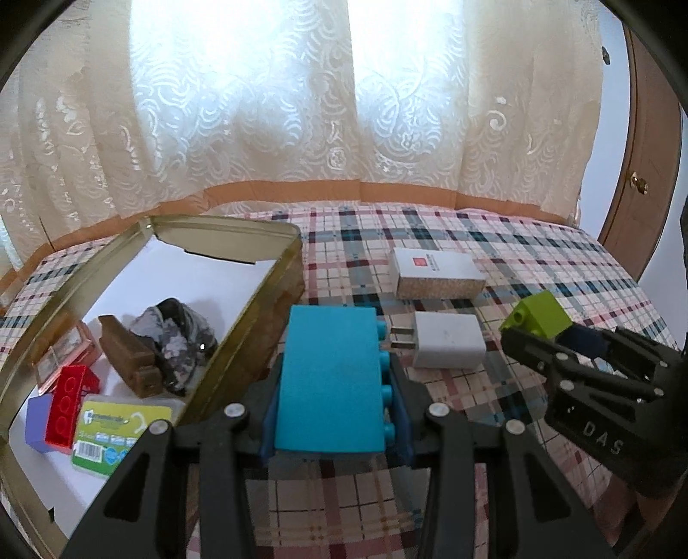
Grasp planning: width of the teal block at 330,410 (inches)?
1.5 inches
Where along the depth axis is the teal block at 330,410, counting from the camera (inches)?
3.4 inches
